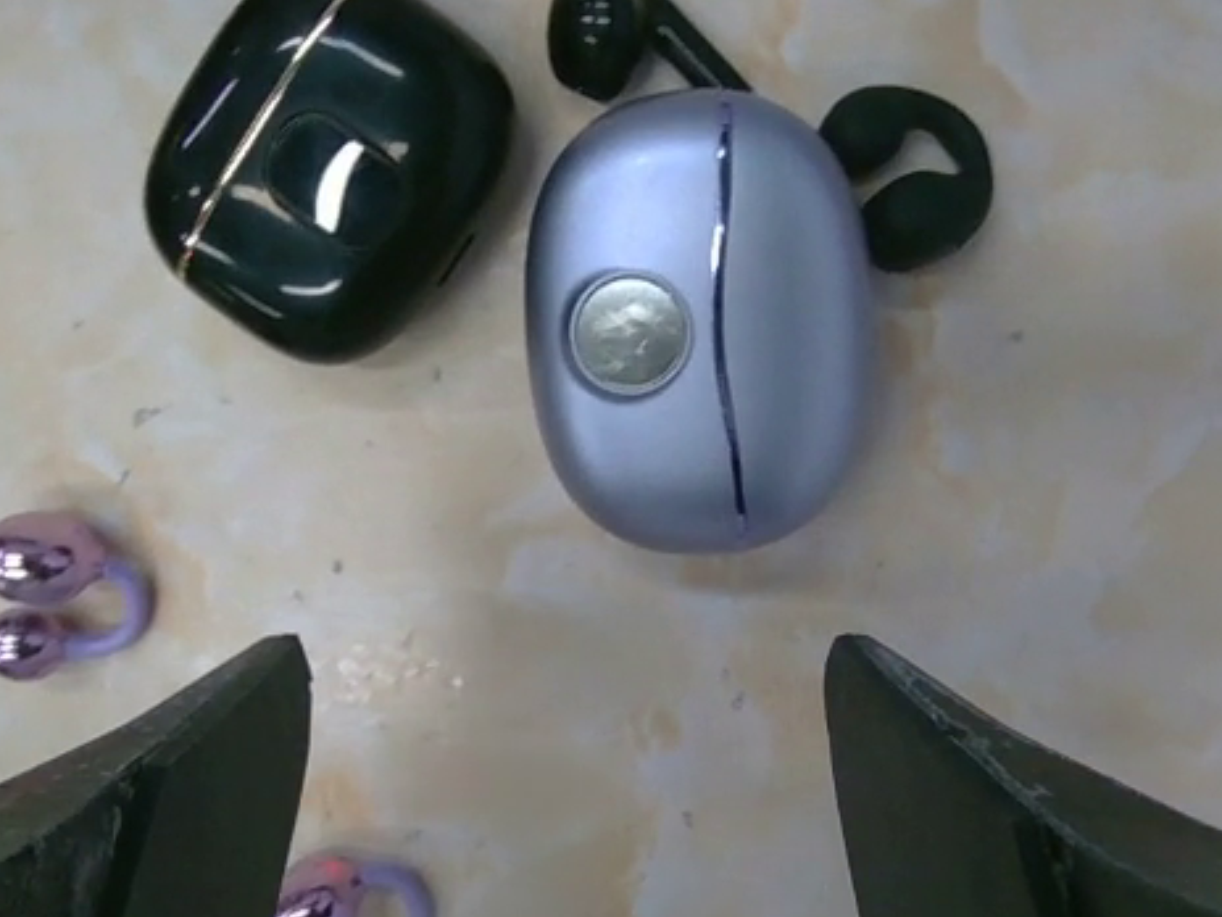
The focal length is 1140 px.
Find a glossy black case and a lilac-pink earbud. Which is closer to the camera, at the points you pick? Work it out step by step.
Glossy black case: pixel (335, 135), depth ~ 15.4 cm
Lilac-pink earbud: pixel (48, 554), depth ~ 18.1 cm
Comparison: 15.4 < 18.1
Closer: glossy black case
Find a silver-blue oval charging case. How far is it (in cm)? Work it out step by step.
Location: (699, 280)
Opposite edges: (703, 90), (703, 552)
Apparent size = 552 - 90 = 462 px
Real size ~ 6.1 cm
Depth = focal length * real size / apparent size = 1140 * 6.1 / 462 = 15.1 cm
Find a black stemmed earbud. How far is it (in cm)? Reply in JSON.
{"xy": [614, 22], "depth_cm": 15.9}
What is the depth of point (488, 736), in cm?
19.1
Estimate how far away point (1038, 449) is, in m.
0.17
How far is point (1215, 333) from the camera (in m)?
0.17
